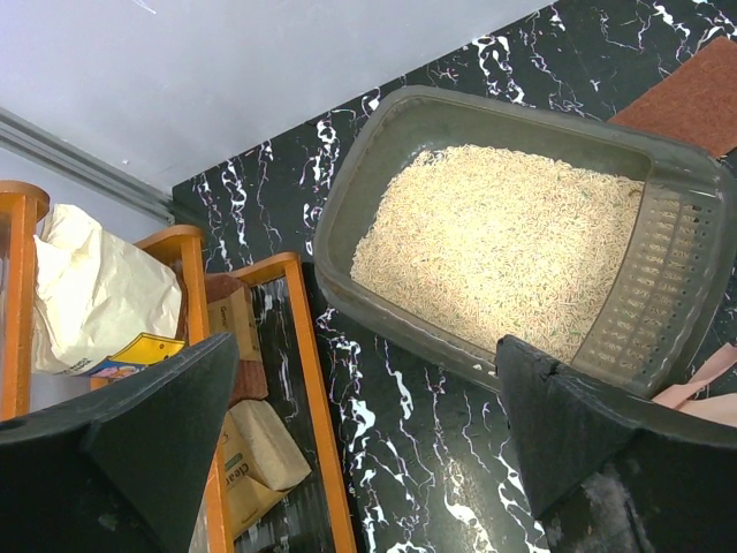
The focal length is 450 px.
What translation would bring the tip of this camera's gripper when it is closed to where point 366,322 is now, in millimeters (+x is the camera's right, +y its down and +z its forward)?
(-1, 21, 289)

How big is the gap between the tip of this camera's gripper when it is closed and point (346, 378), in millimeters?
386

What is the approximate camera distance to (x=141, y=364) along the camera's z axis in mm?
392

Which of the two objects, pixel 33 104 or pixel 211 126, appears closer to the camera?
pixel 33 104

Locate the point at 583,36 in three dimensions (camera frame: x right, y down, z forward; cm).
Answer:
(24.9, -28.6, 51.9)

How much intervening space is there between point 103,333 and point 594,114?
52.8 centimetres

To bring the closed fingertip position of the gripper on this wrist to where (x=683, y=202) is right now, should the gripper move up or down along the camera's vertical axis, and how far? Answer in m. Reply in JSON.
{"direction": "up", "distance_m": 0.083}

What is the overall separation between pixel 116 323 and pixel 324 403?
0.232 meters

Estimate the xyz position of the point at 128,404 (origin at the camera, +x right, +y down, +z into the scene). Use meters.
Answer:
(-0.045, 0.023, 0.083)

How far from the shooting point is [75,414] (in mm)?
74

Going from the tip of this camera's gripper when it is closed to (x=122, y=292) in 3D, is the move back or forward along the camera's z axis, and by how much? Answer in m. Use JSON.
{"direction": "forward", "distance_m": 0.205}

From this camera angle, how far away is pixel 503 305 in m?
0.453

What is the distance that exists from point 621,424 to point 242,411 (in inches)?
18.09

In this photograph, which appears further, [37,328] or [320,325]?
[320,325]

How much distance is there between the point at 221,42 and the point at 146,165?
0.244m

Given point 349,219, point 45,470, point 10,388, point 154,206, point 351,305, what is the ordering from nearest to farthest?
point 45,470, point 10,388, point 351,305, point 349,219, point 154,206

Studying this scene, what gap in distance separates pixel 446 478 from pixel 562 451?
1.300 feet

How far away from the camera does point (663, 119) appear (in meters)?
0.454

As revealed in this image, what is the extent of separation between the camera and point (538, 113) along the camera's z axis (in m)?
0.418

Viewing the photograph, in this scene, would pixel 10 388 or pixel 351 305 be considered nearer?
pixel 10 388

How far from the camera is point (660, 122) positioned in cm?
45.4

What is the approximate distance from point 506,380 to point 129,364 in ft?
1.151

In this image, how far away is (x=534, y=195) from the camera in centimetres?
47.2

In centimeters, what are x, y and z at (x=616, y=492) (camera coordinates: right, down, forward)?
(4.2, 3.6, 7.6)

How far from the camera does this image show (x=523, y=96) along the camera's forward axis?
1.734ft

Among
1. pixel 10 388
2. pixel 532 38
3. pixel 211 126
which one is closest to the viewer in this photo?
pixel 10 388

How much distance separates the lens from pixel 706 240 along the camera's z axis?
0.351m
